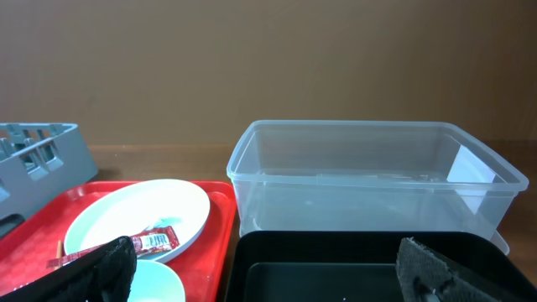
- Should the camera pan right to bring the red sauce packet located at [157, 240] to the centre of the shot? Return JSON.
- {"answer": "no"}
- If the gripper closed right now aiming at the red sauce packet located at [157, 240], on which side of the red sauce packet located at [157, 240], from the camera's view, would the gripper close, right or left? Return JSON.
- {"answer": "right"}
